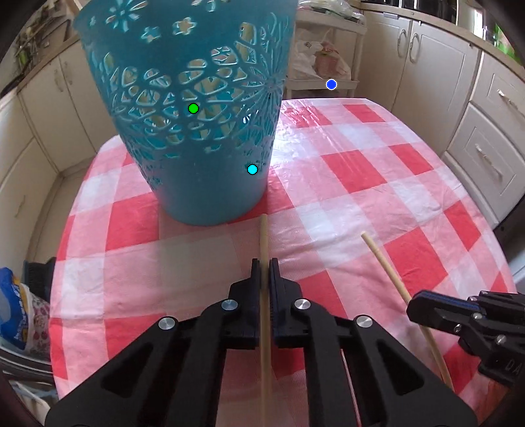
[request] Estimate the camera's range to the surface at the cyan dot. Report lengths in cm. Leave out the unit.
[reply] 11.9
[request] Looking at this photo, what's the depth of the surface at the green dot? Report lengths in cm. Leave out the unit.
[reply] 6.8
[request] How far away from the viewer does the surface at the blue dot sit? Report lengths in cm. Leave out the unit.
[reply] 66.0
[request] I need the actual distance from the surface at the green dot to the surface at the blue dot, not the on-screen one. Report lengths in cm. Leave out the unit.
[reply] 82.5
